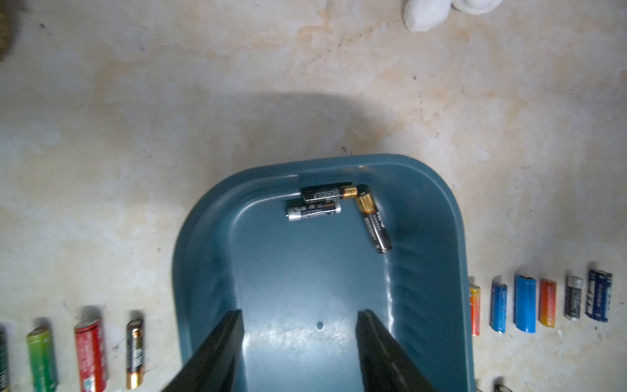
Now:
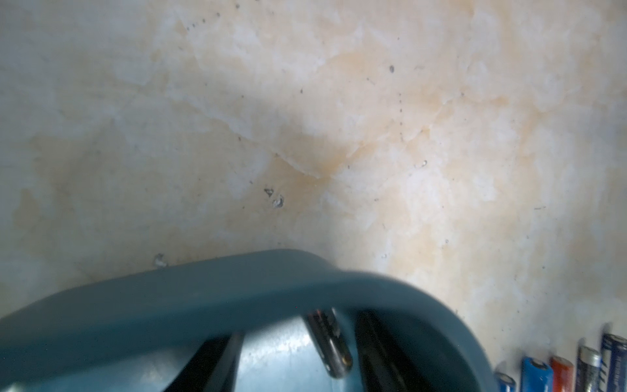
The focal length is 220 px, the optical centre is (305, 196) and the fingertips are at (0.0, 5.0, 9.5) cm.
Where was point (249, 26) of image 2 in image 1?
[335, 60]
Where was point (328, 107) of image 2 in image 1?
[377, 102]
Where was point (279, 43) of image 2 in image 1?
[350, 68]
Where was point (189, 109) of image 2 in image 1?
[305, 105]
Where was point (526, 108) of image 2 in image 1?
[511, 98]
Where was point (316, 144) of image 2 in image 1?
[370, 123]
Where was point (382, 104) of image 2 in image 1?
[409, 98]
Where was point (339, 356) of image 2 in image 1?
[384, 239]
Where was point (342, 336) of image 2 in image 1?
[387, 231]
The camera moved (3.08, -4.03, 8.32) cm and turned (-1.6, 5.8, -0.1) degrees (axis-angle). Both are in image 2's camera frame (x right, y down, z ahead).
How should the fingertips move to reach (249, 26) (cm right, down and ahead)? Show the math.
In image 1: (335, 60)
Lens distortion: small
With the camera's turn undone = (335, 60) rotated by (1.6, -5.8, 0.1) degrees = (313, 53)
Shift in x = 313 − 249 = 64 px
Pixels from centre = 313 − 305 = 8 px
Depth = (focal length × move right − pixels from centre × move ahead) ÷ shift = (220 × 3.08 − 8 × 8.32) ÷ 64 = (677.6 − 66.56) ÷ 64 = 611.04 ÷ 64 = 9.5 cm
Right of the camera ≈ -2.5 cm
Down from the camera ≈ -7.0 cm
Offset = (right, down, depth) − fingertips = (-2.5, -7.0, 9.5) − (0.0, 5.0, 9.5) = (-2.5, -12.0, 0.0) cm
Between the fingers? no
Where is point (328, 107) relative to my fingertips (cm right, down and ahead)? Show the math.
In image 1: (377, 102)
Lens distortion: small
With the camera's turn undone = (377, 102) rotated by (1.6, -5.8, 0.1) degrees = (354, 97)
Shift in x = 354 − 328 = 26 px
Pixels from centre = 354 − 305 = 49 px
Depth = (focal length × move right − pixels from centre × move ahead) ÷ shift = (220 × 3.08 − 49 × 8.32) ÷ 26 = (677.6 − 407.68) ÷ 26 = 269.92 ÷ 26 = 10.4 cm
Right of the camera ≈ 1.1 cm
Down from the camera ≈ -3.9 cm
Offset = (right, down, depth) − fingertips = (1.1, -3.9, 10.4) − (0.0, 5.0, 9.5) = (1.1, -8.9, 0.9) cm
Between the fingers? no
